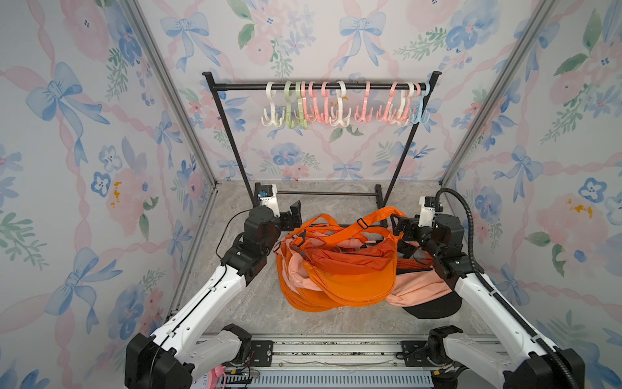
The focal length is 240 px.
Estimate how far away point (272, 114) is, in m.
0.73
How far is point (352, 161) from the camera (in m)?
1.18
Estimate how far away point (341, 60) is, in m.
0.84
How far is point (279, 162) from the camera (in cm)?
118.6
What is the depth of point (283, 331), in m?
0.80
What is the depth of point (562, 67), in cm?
67.7
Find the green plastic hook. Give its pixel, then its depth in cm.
(288, 87), 66.5 cm
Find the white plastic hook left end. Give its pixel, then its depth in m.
(275, 119), 0.735 m
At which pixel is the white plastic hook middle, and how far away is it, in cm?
(340, 88), 66.6 cm
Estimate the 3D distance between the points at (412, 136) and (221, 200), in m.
0.88
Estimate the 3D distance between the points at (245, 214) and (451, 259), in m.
0.84
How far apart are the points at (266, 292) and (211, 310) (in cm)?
43.8
